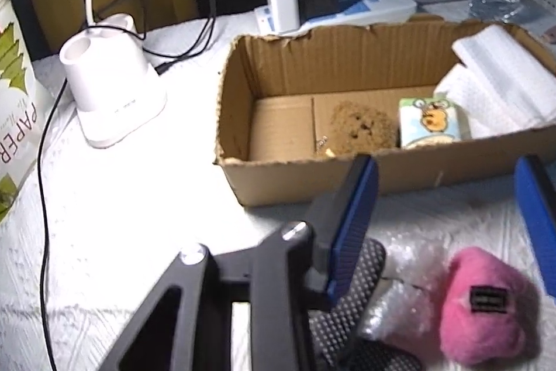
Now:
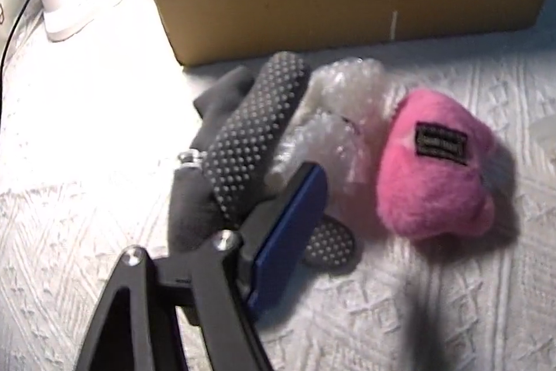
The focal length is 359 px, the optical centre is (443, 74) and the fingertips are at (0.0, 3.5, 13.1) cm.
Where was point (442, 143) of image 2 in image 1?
[489, 299]
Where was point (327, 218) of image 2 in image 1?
[400, 351]
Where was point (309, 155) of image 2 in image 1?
[391, 319]
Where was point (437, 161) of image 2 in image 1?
[486, 315]
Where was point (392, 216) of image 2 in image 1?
[453, 354]
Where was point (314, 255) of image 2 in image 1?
out of view
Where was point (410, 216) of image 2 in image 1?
[466, 353]
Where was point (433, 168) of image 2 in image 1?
[483, 320]
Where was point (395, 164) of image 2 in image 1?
[454, 318]
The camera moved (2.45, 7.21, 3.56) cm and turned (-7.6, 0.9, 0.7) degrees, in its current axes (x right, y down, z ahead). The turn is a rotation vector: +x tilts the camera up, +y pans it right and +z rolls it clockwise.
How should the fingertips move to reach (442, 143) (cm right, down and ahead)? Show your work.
Match in image 1: (489, 299)
Lens distortion: too large to triangulate
Depth by eye ≈ 14.9 cm
Right of the camera = (x - centre x) × depth / focal length = (442 - 443) × 14.9 / 359 = 0.0 cm
Down from the camera = (y - centre y) × depth / focal length = (143 - 74) × 14.9 / 359 = 2.9 cm
Offset = (right, down, depth) - fingertips = (0.0, 2.9, 14.9) - (0.0, 3.5, 13.1) = (0.0, -0.6, 1.8) cm
Between the fingers? no
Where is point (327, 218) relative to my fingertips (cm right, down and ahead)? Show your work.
Match in image 1: (400, 351)
Lens distortion: significant, but it mostly cancels in the depth
Without the rotation = (400, 351) rotated by (7.6, -0.9, -0.7) degrees = (401, 283)
Shift in x = 401 - 327 = 74 px
Pixels from centre = 401 - 443 = -42 px
Depth = (focal length × move right - pixels from centre × move ahead) / shift = (359 × 2.45 - (-42) × 3.56) / 74 = (879.55 - (-149.52)) / 74 = 1029.07 / 74 = 13.9 cm
Right of the camera ≈ -4.9 cm
Down from the camera ≈ 6.2 cm
Offset = (right, down, depth) - fingertips = (-4.9, 6.2, 13.9) - (0.0, 3.5, 13.1) = (-4.9, 2.7, 0.8) cm
Between the fingers? no
